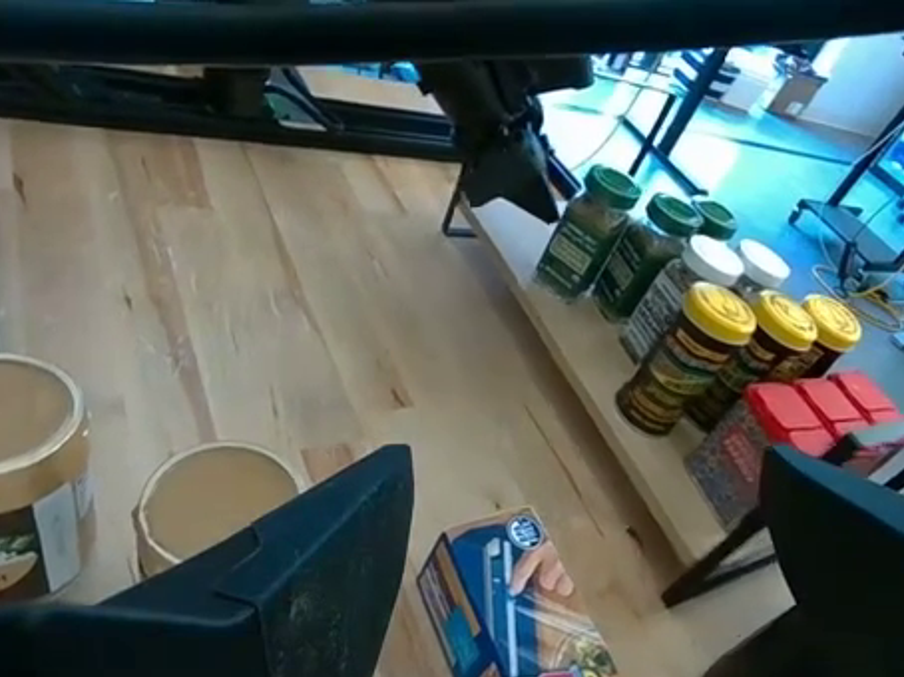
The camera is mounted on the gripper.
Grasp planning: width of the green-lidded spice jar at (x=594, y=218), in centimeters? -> 4.8 centimeters
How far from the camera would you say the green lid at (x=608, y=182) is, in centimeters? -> 50.0 centimeters
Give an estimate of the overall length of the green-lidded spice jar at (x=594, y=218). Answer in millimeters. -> 110 millimeters
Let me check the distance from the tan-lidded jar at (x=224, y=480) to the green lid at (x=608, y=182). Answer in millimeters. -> 358 millimeters
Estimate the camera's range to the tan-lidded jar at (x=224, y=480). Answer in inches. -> 9.9 inches
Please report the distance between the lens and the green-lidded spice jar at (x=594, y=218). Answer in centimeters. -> 50.3 centimeters
